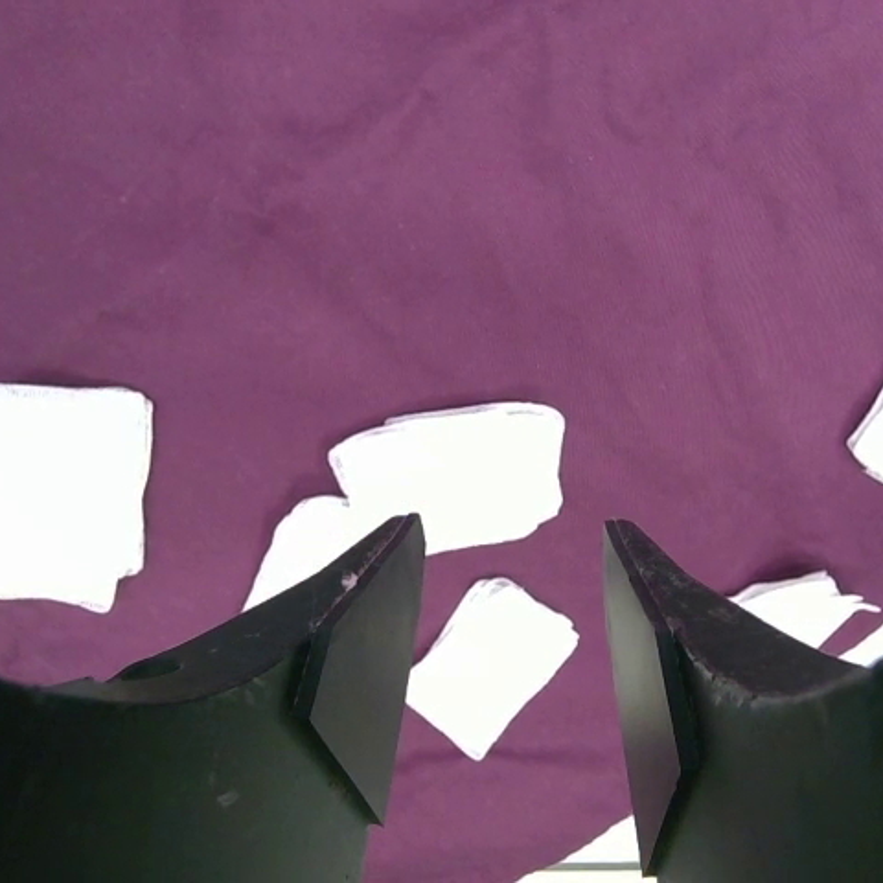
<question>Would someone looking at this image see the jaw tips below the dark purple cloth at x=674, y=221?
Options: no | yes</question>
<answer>yes</answer>
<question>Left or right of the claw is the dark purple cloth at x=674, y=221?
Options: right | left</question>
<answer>right</answer>
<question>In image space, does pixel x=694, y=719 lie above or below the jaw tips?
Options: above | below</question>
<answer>below</answer>
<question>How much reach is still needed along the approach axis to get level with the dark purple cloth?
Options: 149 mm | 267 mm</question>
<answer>149 mm</answer>
